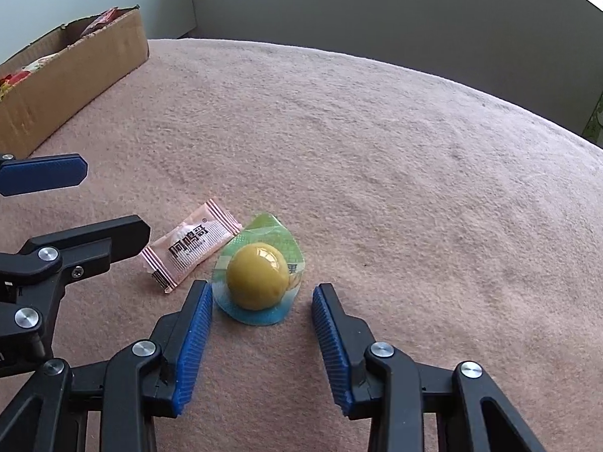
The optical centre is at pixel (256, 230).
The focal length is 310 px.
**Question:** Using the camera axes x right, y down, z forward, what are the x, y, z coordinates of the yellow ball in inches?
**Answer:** (0.0, 0.9, 4.5)

